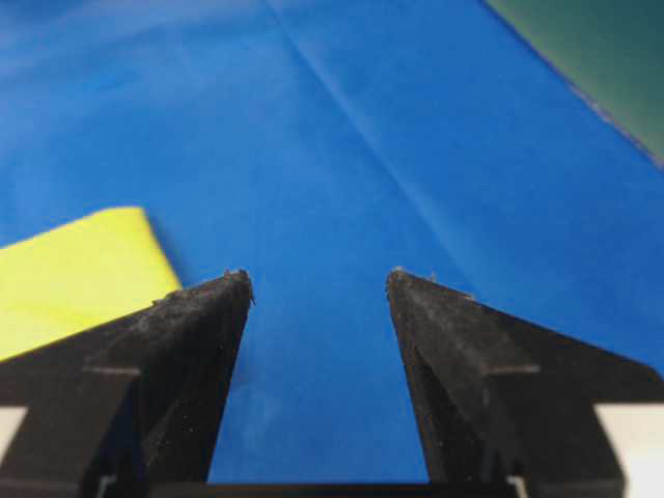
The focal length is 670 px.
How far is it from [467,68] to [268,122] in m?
0.166

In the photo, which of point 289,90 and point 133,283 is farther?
point 289,90

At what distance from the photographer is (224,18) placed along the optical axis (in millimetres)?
603

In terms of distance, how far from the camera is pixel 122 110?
52.1cm

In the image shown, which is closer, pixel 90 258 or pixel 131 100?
pixel 90 258

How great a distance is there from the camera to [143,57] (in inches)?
22.36

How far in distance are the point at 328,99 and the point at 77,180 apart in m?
0.194

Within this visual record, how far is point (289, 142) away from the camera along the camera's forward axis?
0.486 meters

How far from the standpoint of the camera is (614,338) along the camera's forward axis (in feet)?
1.194

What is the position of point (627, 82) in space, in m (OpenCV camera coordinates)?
(0.227, -0.134, 0.511)

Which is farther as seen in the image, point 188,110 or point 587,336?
point 188,110

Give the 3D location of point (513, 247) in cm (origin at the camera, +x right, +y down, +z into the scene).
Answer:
(11.2, -0.7, 41.0)

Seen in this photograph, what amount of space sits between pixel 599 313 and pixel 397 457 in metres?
0.143

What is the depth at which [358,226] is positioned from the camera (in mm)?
428

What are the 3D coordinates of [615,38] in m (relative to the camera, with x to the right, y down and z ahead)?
(0.235, -0.180, 0.550)

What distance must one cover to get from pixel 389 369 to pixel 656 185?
22.5 cm

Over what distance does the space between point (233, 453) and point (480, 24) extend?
16.63 inches

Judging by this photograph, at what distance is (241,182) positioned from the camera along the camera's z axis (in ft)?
1.511

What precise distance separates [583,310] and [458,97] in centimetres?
20.7

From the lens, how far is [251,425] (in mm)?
341

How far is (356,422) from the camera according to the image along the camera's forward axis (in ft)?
1.114
